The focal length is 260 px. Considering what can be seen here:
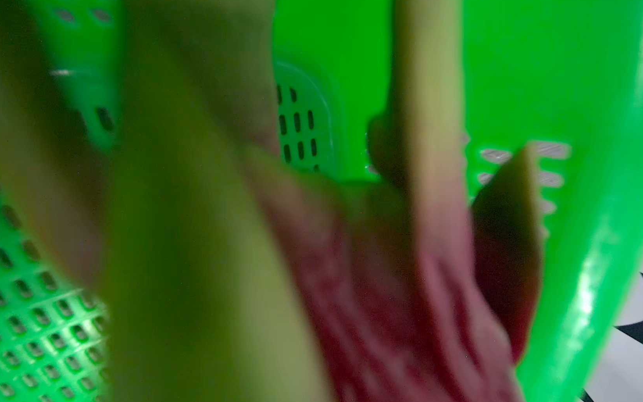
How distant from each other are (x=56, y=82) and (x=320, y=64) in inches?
3.31

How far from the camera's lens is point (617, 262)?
0.220 ft

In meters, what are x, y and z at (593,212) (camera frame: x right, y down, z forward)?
(0.068, 0.003, 0.064)

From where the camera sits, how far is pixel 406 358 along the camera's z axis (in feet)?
0.202

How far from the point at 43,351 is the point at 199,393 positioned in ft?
0.300

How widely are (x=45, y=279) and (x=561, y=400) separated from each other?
7.18 inches

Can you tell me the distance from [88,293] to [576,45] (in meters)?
0.158

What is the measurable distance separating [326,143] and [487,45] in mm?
72

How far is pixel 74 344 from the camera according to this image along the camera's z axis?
0.103 m

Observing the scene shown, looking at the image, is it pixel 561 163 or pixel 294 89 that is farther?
pixel 294 89

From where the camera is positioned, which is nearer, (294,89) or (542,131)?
(542,131)

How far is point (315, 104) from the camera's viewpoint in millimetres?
115

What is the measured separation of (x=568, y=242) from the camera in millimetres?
70

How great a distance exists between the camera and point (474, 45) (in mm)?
65

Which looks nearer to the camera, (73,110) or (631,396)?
(73,110)

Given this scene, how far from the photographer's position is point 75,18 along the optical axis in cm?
7.3

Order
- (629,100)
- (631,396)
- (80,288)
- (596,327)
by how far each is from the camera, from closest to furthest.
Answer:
(629,100) → (596,327) → (80,288) → (631,396)

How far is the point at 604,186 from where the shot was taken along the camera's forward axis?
0.061m

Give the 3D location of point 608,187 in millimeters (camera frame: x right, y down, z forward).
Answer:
(68, -3, 61)

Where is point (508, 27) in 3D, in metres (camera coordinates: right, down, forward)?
(0.042, -0.036, 0.058)

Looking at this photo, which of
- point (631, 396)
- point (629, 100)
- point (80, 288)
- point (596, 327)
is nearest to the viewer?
point (629, 100)

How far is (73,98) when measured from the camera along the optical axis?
8.1 centimetres

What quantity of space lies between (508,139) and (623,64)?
25mm
